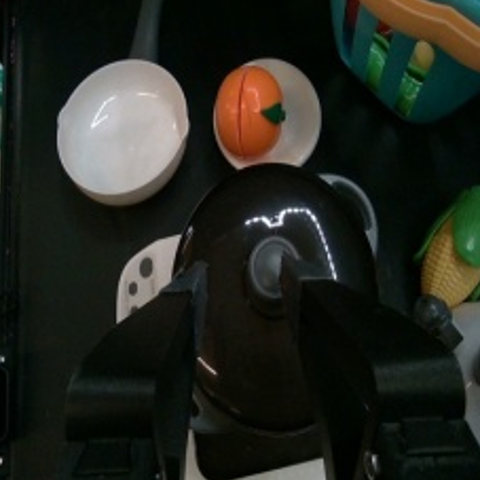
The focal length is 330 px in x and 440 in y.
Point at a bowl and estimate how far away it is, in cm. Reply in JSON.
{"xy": [123, 130], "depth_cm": 33.0}
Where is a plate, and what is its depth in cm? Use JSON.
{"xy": [301, 125], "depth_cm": 31.5}
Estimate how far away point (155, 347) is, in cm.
8.4
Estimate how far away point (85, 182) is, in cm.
29.9
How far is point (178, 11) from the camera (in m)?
0.39
